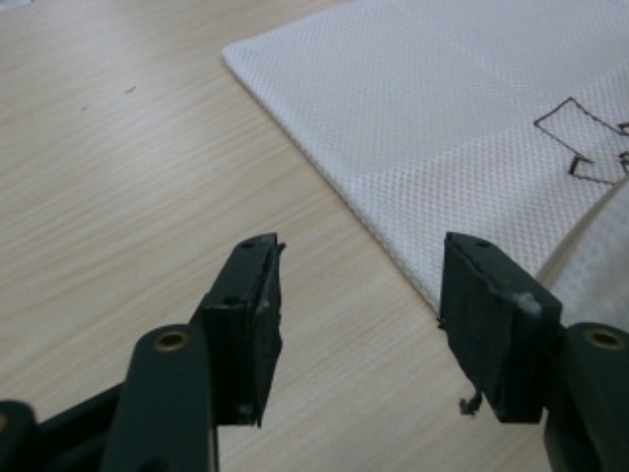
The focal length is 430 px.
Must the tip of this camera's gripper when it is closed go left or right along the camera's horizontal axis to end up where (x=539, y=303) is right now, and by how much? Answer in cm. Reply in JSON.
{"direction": "right", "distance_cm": 2.4}

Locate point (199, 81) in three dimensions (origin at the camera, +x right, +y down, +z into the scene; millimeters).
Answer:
(-80, -108, 301)

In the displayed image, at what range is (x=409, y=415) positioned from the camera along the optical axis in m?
0.164

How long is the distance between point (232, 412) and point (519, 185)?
0.202 m

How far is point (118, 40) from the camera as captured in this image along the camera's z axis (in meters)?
0.343

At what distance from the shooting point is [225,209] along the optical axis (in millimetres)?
232

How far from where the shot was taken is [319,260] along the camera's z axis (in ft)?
0.684

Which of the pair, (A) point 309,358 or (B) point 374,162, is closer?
(A) point 309,358

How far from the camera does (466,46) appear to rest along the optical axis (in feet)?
0.981

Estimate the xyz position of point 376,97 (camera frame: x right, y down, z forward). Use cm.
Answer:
(4.0, -9.0, 27.6)

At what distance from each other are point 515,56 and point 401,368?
236 millimetres

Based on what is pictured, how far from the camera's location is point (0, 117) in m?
0.296

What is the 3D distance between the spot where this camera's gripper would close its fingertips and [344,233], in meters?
0.104

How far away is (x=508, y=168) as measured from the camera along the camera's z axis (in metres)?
0.232

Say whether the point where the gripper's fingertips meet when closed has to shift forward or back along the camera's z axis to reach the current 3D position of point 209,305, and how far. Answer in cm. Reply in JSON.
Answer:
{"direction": "back", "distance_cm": 3.9}

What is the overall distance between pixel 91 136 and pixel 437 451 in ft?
0.872

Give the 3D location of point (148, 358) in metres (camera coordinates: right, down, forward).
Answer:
(-0.025, 0.019, 0.065)

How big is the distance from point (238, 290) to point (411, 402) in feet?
0.382

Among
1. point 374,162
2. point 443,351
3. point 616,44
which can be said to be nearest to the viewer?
point 443,351

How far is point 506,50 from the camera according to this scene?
0.964 feet

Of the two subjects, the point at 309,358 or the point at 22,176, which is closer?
the point at 309,358

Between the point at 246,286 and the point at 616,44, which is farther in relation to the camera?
the point at 616,44

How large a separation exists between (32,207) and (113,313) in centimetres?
9.4

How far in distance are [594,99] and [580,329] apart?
25.2 centimetres

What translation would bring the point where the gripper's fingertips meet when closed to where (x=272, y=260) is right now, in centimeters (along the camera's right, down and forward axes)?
(-2.2, -0.2, -2.0)

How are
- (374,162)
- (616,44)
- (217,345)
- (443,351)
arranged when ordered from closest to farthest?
(217,345), (443,351), (374,162), (616,44)

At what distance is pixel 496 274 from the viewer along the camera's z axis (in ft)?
0.260
